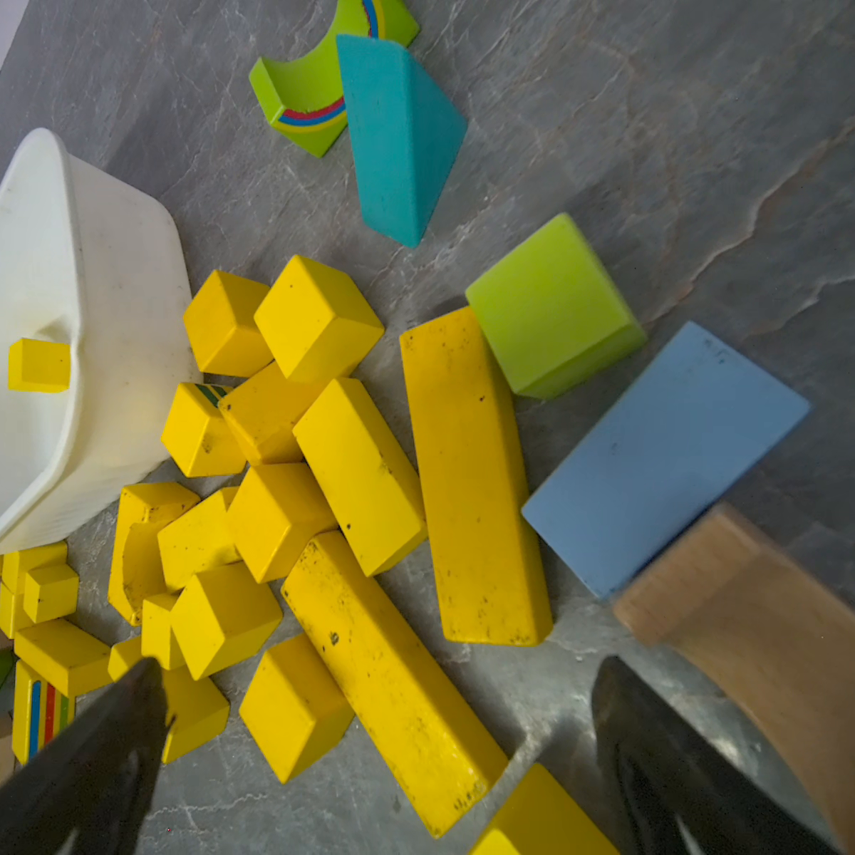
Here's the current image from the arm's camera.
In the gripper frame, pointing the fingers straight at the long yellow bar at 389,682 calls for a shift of 4 mm right and 55 mm down.
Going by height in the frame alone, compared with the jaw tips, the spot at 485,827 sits lower.
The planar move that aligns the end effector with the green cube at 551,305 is 41 mm right and 59 mm up.
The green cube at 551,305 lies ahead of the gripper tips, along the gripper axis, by 51 mm.
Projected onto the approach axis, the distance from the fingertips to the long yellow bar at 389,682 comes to 42 mm.
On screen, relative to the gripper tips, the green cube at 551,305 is higher.
